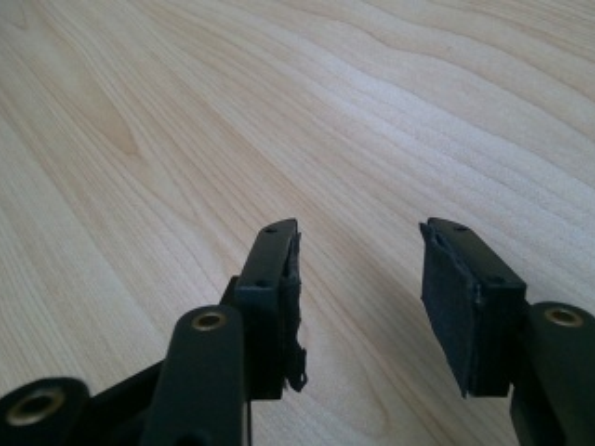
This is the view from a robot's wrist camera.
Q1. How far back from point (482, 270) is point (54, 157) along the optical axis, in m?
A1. 0.137 meters

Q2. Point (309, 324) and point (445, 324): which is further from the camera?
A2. point (309, 324)

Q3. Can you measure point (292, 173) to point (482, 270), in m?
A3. 0.100 meters

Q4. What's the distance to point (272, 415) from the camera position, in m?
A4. 0.131 meters

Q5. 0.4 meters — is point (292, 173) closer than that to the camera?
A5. yes

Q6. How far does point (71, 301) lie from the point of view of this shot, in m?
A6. 0.173 meters

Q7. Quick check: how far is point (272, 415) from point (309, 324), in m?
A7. 0.031 meters

